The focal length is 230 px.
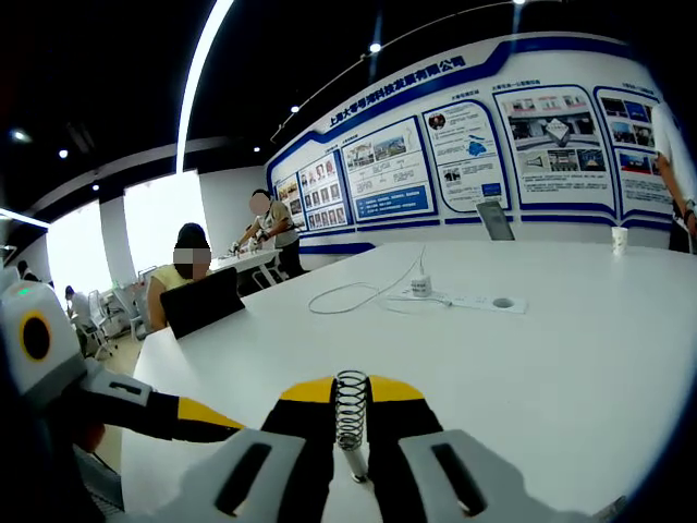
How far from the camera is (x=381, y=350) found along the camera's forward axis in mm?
301

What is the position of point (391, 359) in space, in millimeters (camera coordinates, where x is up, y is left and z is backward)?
(-116, -50, -278)

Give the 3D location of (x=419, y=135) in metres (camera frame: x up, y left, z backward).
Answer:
(1.353, -0.677, -1.959)

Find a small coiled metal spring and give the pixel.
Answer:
(351, 408)

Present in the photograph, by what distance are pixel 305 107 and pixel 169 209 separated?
3.115 meters

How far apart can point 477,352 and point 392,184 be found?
2437 mm

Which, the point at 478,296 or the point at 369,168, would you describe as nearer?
the point at 478,296

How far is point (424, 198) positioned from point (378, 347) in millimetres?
2190

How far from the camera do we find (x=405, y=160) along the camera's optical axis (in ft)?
7.186

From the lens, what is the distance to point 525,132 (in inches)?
48.16

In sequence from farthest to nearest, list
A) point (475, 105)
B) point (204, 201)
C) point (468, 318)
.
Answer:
point (204, 201) > point (475, 105) > point (468, 318)

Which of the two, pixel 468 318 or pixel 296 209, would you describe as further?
pixel 296 209

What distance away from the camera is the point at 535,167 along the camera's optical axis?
1.288 m

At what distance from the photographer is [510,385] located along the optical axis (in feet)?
0.566

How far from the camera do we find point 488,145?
5.004 ft

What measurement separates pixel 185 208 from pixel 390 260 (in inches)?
174.45

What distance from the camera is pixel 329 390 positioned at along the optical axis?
0.086 m

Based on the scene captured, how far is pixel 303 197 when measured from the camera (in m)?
3.712
